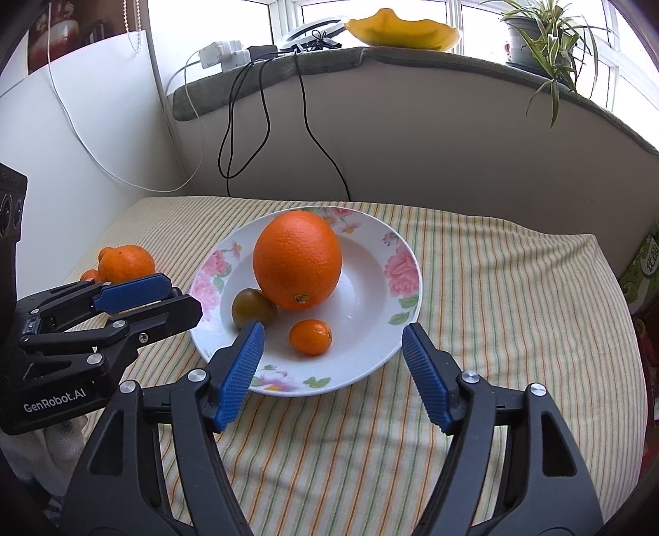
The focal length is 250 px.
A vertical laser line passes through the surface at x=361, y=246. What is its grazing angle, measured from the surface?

58 deg

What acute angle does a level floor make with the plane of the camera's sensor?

44 deg

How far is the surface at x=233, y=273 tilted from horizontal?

32 deg

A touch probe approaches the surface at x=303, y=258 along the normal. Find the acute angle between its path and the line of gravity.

36 deg

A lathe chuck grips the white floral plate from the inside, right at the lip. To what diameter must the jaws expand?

16.8 centimetres

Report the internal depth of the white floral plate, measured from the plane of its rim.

2.9 centimetres

